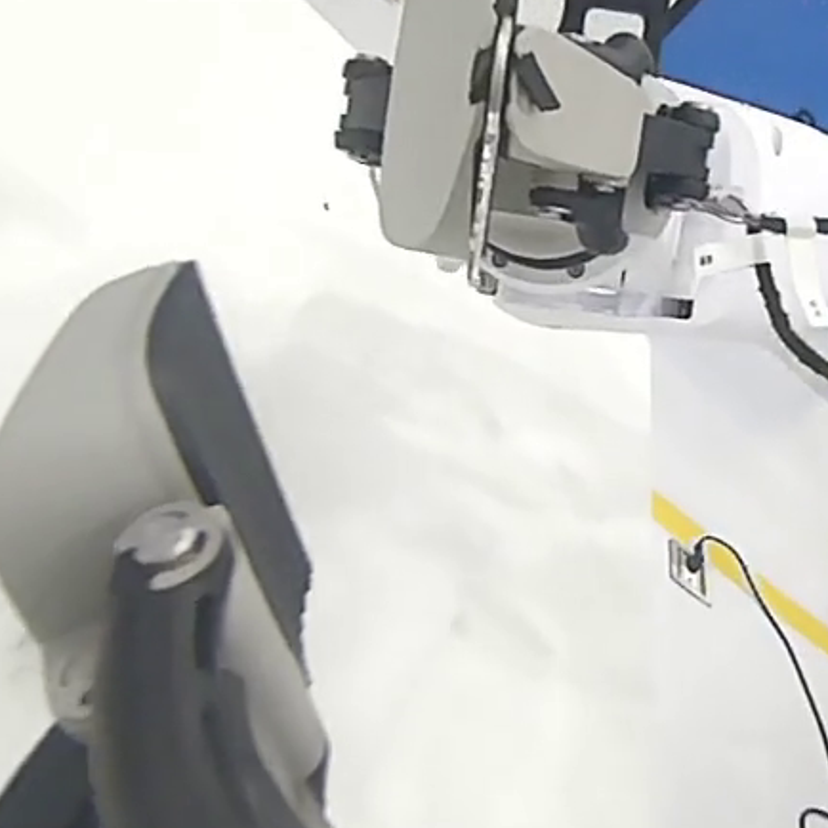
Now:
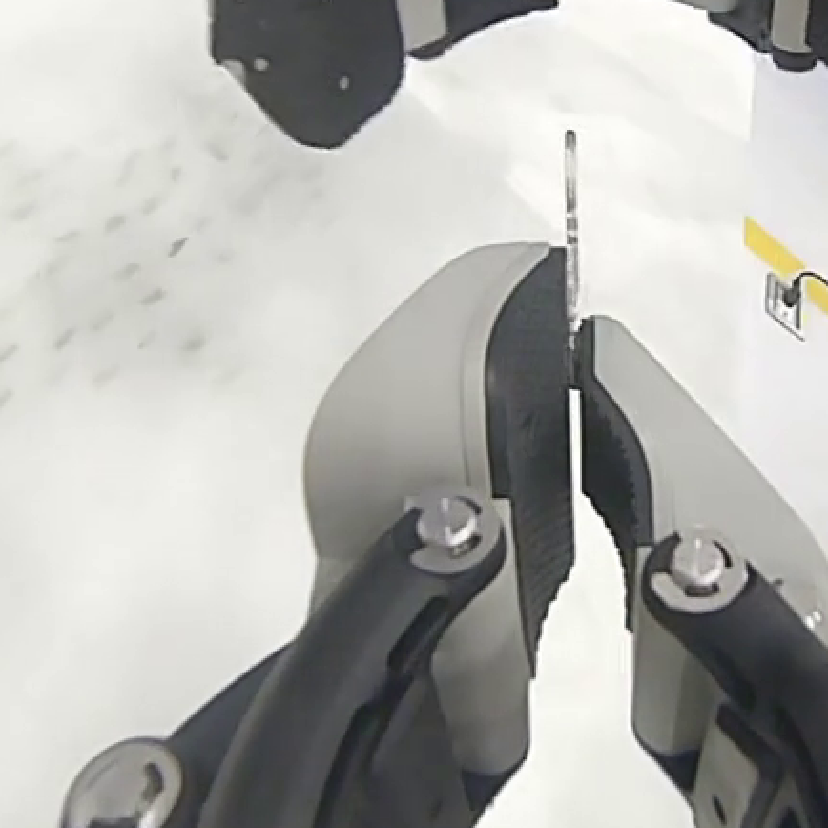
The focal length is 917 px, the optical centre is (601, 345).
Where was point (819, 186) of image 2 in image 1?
[713, 449]
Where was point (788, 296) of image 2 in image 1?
[692, 562]
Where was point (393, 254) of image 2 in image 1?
[334, 541]
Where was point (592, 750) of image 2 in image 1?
out of view
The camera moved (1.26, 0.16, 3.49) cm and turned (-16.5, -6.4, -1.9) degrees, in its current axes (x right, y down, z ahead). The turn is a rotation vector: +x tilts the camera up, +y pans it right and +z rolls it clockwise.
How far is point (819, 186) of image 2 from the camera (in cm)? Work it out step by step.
In image 1: (713, 449)
Lens distortion: small
Corrected for the turn = (713, 449) rotated by (16.5, 6.4, 1.9) degrees = (822, 188)
Disparity in x = 822 − 819 = 3 px, too small to triangulate
Depth by eye ≈ 264.8 cm
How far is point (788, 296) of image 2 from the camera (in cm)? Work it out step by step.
In image 1: (692, 562)
Lens distortion: small
Corrected for the turn = (692, 562) rotated by (16.5, 6.4, 1.9) degrees = (791, 300)
Disparity in y = 300 − 296 = 4 px, too small to triangulate
Depth by eye ≈ 220.1 cm
